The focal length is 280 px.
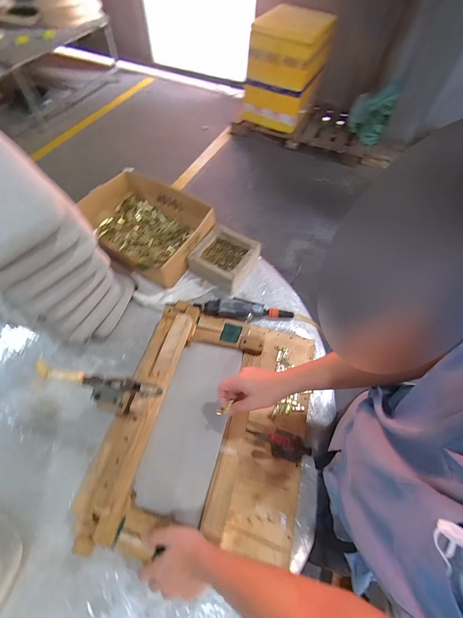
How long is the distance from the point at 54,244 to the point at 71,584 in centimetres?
63.7

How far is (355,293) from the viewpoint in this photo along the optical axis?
1.814 metres

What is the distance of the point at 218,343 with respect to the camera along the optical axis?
2.379 feet

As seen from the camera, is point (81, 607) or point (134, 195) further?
point (134, 195)

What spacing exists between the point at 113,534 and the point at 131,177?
100.0cm

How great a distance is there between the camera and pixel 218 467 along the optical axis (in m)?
0.588

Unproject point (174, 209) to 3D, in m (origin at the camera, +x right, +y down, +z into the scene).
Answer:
(-0.200, -0.347, 0.991)

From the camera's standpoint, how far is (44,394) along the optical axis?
0.719 meters

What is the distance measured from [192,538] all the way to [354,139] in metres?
2.541

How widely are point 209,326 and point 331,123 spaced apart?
2.274 meters

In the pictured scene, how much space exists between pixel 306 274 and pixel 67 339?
147.3cm

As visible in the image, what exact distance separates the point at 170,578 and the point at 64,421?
0.398 metres

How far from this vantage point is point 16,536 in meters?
0.562

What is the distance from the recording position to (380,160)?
2.241 m

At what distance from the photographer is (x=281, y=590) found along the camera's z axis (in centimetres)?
34.0

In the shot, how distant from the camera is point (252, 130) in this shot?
253.5cm

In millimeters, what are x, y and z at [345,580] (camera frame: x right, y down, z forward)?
(253, 603, 632)

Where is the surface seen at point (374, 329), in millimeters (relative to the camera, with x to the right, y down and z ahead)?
(920, 134, 1826)

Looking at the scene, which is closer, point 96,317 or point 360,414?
point 360,414

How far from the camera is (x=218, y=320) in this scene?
2.638ft

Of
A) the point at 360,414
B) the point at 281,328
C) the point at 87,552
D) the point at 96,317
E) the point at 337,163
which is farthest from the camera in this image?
the point at 337,163

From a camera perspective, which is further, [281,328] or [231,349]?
[281,328]

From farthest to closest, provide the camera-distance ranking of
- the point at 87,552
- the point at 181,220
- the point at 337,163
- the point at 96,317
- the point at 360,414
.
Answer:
1. the point at 337,163
2. the point at 181,220
3. the point at 96,317
4. the point at 87,552
5. the point at 360,414
